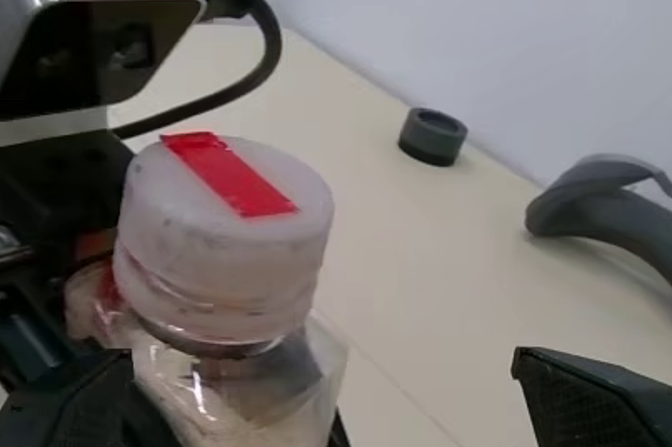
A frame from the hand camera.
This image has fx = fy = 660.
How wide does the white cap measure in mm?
Maybe 39 mm.
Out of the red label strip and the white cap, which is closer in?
I'd say the white cap.
